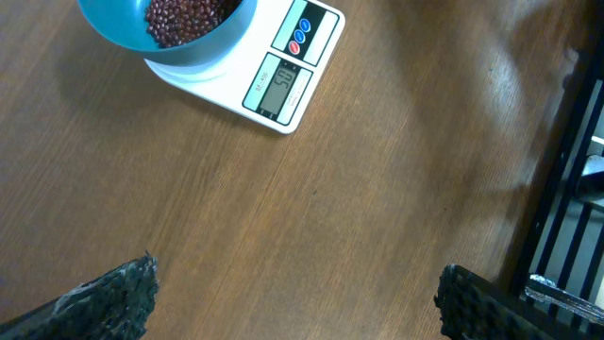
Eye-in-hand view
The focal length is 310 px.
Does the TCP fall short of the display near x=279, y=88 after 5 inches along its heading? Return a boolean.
true
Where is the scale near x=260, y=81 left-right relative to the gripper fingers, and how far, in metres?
Measured sideways from the fingers, the position of the scale near x=260, y=81 is 0.045 metres to the left.
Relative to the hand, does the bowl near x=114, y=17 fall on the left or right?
To line up with the bowl near x=114, y=17, the gripper must shift left.
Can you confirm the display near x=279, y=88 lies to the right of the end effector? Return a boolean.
false
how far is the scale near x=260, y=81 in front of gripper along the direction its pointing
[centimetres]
Projected onto the approach axis, the distance from the fingertips to the scale near x=260, y=81 comes to 26.8 centimetres.
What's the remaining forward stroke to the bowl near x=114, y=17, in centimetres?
Along the gripper's pointing direction, the bowl near x=114, y=17 lies ahead of the fingertips by 26.1 centimetres.
